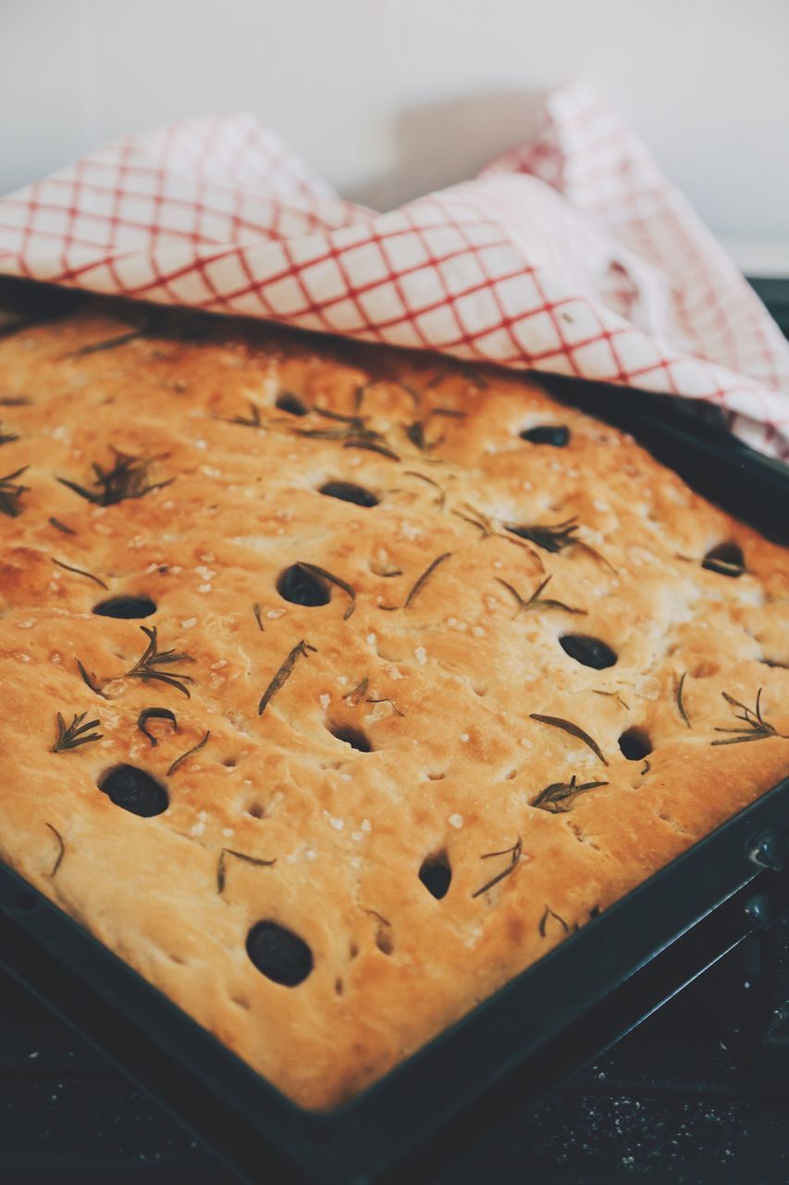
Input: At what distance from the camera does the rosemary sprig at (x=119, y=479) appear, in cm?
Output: 54.7 centimetres
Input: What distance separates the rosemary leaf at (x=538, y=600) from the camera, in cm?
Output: 51.7 centimetres
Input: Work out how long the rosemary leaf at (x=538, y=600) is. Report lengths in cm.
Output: 2.9 centimetres
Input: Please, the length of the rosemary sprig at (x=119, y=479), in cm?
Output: 3.6 centimetres
